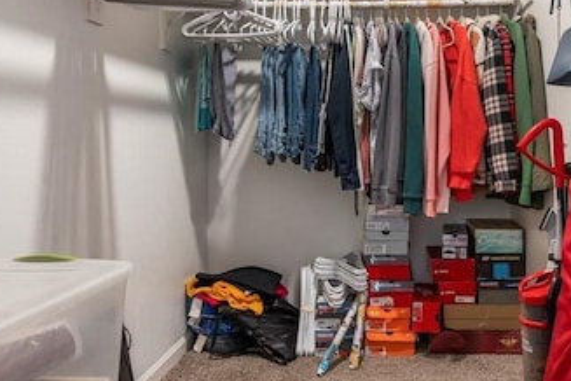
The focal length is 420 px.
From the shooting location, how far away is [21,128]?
134 centimetres

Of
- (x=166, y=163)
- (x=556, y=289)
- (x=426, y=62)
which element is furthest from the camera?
(x=166, y=163)

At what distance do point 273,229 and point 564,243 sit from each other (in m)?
1.77

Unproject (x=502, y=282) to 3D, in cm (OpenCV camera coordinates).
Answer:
(111, 47, 203)

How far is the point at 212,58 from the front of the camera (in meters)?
2.23

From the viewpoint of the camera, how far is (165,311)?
88.1 inches

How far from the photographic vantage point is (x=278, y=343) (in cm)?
224

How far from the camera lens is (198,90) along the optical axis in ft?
7.39

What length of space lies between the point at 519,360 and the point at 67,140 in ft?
6.95

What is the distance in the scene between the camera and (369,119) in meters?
1.99

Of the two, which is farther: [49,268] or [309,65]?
[309,65]

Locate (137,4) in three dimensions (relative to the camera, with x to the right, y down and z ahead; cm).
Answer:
(-45, -60, 141)

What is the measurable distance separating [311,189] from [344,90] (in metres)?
0.75

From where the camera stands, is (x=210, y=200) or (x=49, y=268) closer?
(x=49, y=268)

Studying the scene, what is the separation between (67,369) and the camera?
749 mm

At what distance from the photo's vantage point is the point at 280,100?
212cm

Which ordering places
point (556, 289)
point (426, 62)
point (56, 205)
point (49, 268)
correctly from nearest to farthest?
point (49, 268), point (556, 289), point (56, 205), point (426, 62)

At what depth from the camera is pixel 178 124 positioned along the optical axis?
7.53ft

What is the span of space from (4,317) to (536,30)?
6.75 feet

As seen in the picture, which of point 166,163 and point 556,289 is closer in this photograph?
point 556,289

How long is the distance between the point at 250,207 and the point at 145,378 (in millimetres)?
972

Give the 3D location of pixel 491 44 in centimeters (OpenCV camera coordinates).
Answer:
(94, -66, 171)

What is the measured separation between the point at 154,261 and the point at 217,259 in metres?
0.62
